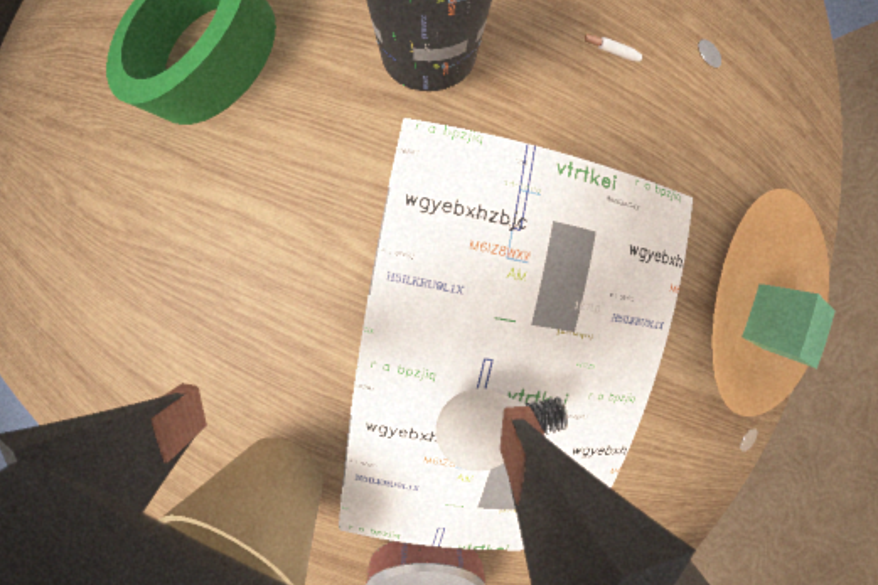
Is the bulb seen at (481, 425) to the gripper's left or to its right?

right

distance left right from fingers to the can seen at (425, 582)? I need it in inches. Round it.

right 1 inch

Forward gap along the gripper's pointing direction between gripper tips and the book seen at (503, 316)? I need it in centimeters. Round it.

~6 centimeters

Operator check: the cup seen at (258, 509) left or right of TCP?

left

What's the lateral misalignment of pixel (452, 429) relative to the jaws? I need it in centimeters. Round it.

right 4 centimeters

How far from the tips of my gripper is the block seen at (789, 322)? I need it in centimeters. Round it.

~27 centimeters

